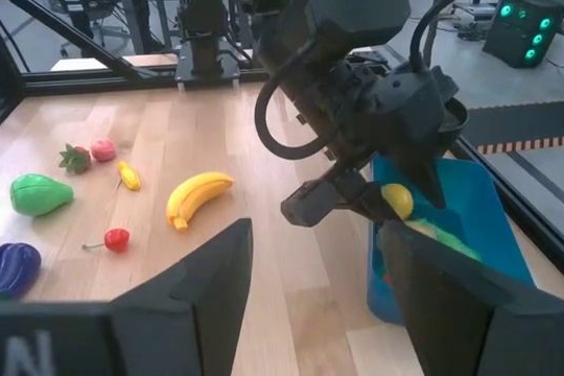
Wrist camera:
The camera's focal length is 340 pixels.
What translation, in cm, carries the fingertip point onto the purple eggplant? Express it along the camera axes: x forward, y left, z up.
(21.5, 27.1, -5.1)
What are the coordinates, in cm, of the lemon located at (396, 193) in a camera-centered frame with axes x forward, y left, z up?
(38.1, -12.6, -0.9)
